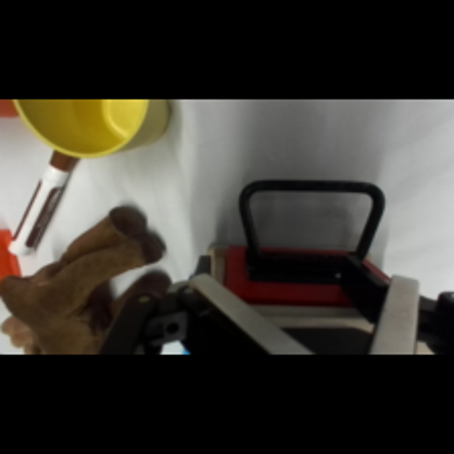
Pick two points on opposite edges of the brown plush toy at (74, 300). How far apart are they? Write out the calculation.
Real span: about 17.3 cm
Endpoints: (13, 340), (163, 244)
Span in the image = sqrt((163 - 13)^2 + (340 - 244)^2) = 178 px
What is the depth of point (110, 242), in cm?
21.5
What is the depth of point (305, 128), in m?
0.207
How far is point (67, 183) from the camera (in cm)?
22.8
